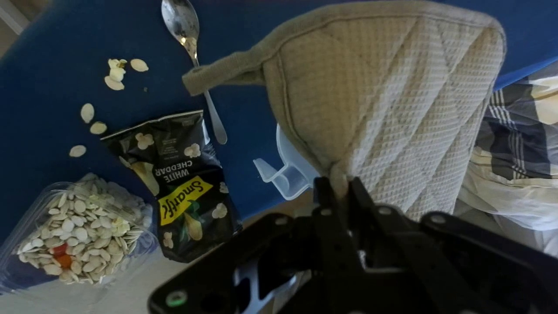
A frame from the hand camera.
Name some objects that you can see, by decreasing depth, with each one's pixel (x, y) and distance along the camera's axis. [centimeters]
plaid fabric: [517, 137]; 89.6 cm
clear plastic container: [19, 280]; 42.4 cm
white pumpkin seed: [100, 243]; 41.6 cm
white pumpkin seed: [50, 269]; 41.5 cm
white pumpkin seed: [80, 233]; 40.0 cm
white pumpkin seed: [68, 226]; 38.9 cm
white pumpkin seed: [79, 206]; 37.9 cm
black popcorn bag: [174, 155]; 37.8 cm
white pumpkin seed: [98, 127]; 37.7 cm
white pumpkin seed: [87, 112]; 36.8 cm
white pumpkin seed: [114, 85]; 35.9 cm
white pumpkin seed: [138, 65]; 35.2 cm
metal spoon: [180, 17]; 32.5 cm

